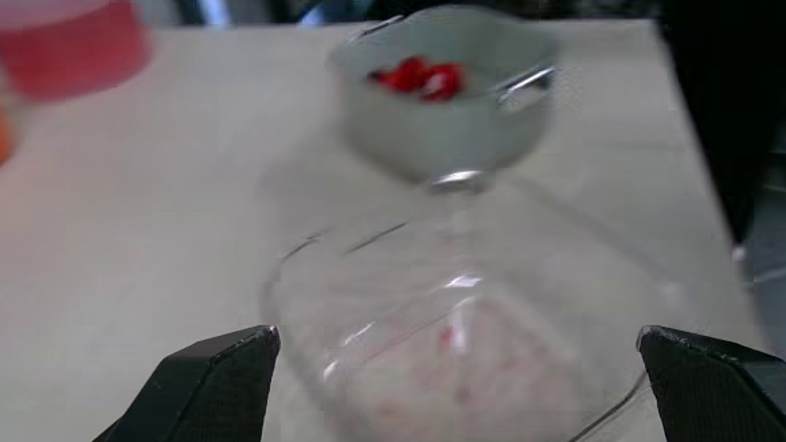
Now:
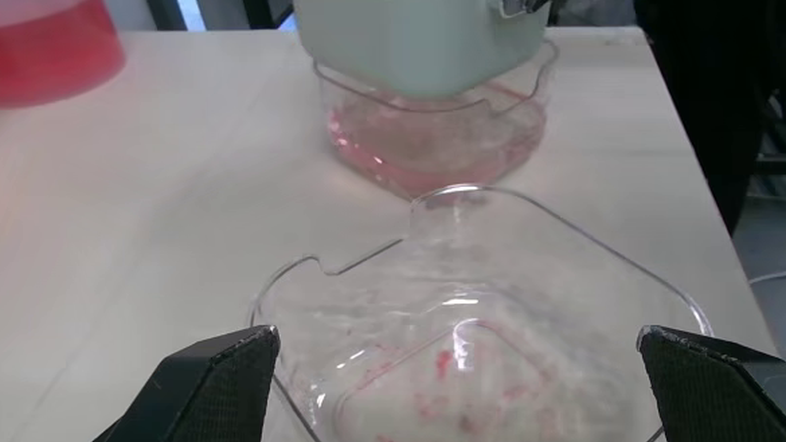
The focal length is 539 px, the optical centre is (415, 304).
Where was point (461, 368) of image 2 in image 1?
[460, 344]
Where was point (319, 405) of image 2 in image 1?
[327, 374]
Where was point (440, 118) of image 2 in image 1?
[446, 111]
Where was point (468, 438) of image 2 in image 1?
[464, 406]
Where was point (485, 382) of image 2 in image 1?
[482, 356]
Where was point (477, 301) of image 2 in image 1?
[478, 283]
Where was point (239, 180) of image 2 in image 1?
[258, 169]
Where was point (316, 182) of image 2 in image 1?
[330, 171]
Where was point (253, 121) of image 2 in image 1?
[272, 114]
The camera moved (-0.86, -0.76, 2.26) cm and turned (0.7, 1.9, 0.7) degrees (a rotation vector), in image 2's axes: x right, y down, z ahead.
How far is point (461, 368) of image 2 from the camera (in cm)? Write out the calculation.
In image 1: (460, 344)
Lens distortion: small
Without the rotation = (460, 344) rotated by (-0.7, -1.9, -0.7) degrees = (443, 350)
Disparity in x = 443 - 461 = -18 px
Pixels from centre = 443 - 415 = 28 px
Depth = (focal length × move right - pixels from centre × move ahead) / disparity = (539 × (-0.86) - 28 × 2.26) / (-18) = (-463.54 - 63.28) / (-18) = -526.82 / (-18) = 29.3 cm
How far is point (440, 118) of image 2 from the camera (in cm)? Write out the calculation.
In image 1: (446, 111)
Lens distortion: small
Without the rotation = (446, 111) rotated by (-0.7, -1.9, -0.7) degrees = (426, 118)
Disparity in x = 426 - 440 = -14 px
Pixels from centre = 426 - 415 = 11 px
Depth = (focal length × move right - pixels from centre × move ahead) / disparity = (539 × (-0.86) - 11 × 2.26) / (-14) = (-463.54 - 24.86) / (-14) = -488.4 / (-14) = 34.9 cm
